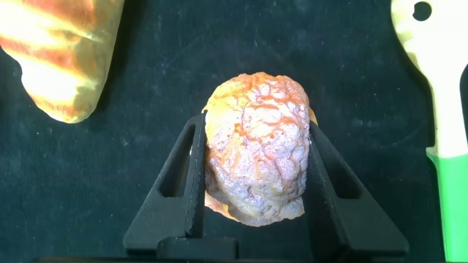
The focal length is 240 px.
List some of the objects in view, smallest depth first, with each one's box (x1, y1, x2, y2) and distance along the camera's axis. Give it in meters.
green and white spatula: [391, 0, 468, 262]; 0.112 m
toy bread loaf: [0, 0, 124, 123]; 0.116 m

